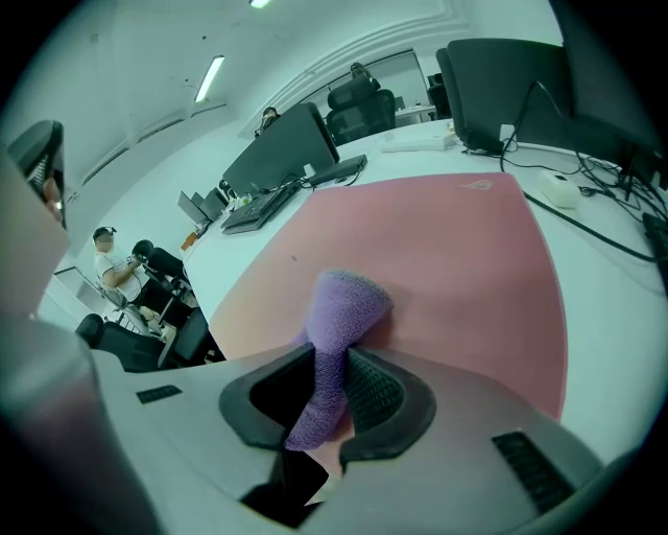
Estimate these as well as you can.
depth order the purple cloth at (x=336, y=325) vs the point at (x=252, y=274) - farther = The point at (x=252, y=274).
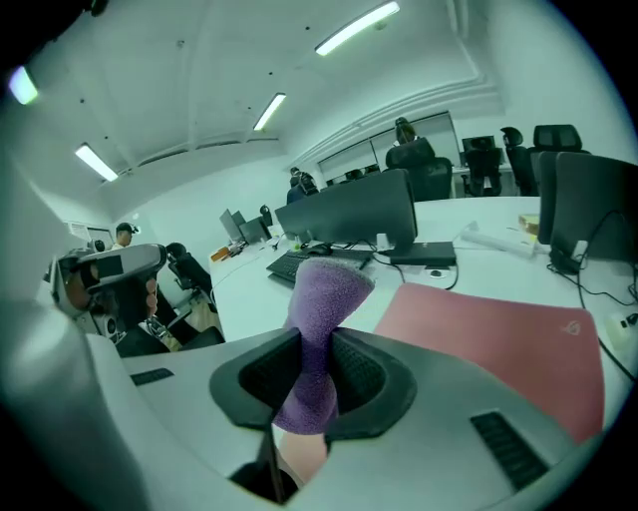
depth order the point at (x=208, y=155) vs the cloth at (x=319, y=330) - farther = The point at (x=208, y=155).
